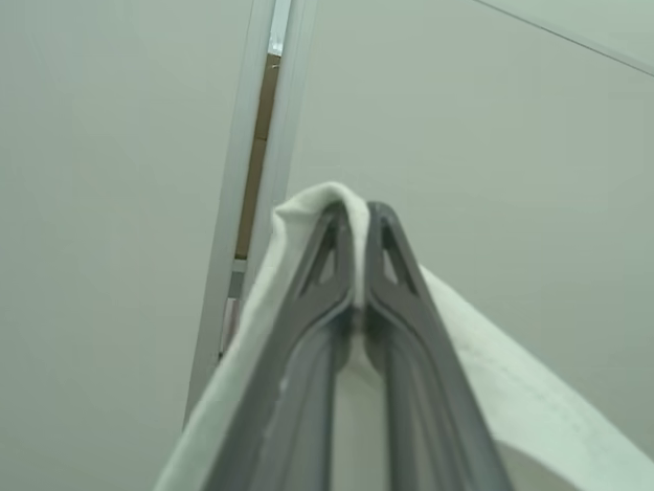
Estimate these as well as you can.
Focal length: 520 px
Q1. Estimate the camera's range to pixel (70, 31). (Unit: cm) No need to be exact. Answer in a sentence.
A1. The z-distance from the camera to pixel (70, 31) is 57 centimetres.

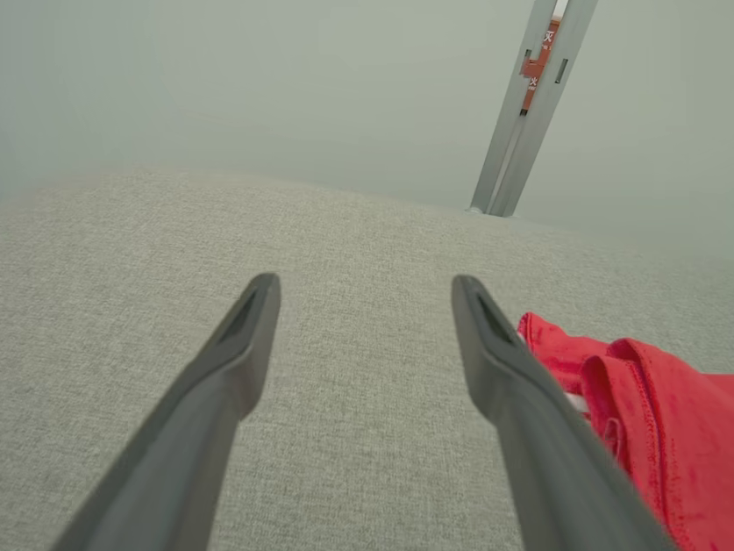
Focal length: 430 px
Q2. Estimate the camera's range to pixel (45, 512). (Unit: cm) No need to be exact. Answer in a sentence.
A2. The z-distance from the camera to pixel (45, 512) is 16 centimetres.

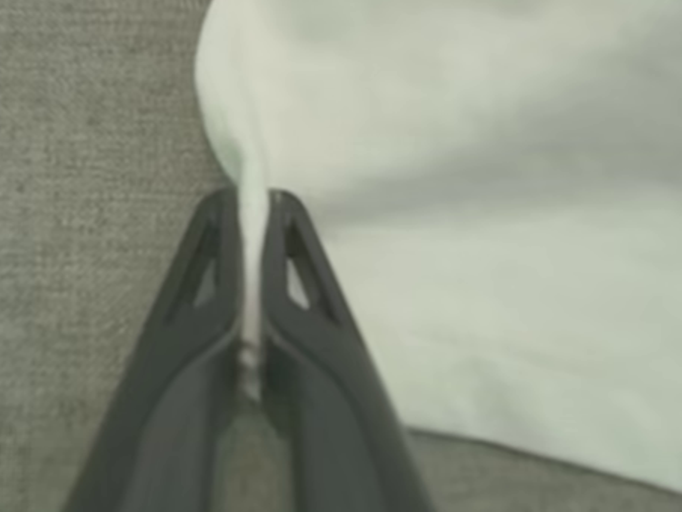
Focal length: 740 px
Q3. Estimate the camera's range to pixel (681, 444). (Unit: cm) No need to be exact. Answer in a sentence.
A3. The z-distance from the camera to pixel (681, 444) is 11 centimetres.

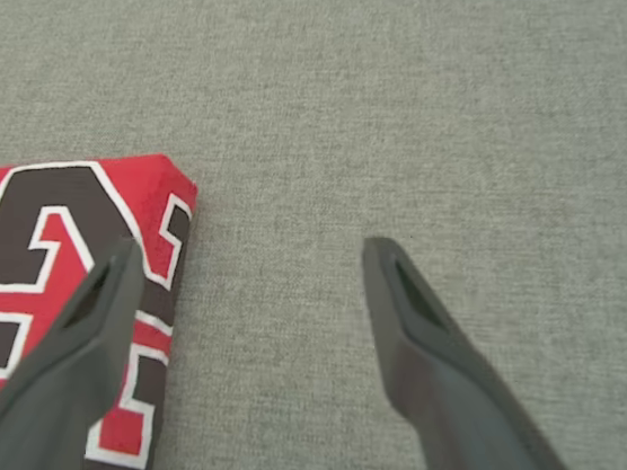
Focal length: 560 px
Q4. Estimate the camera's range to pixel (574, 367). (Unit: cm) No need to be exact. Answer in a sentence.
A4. The z-distance from the camera to pixel (574, 367) is 16 centimetres.

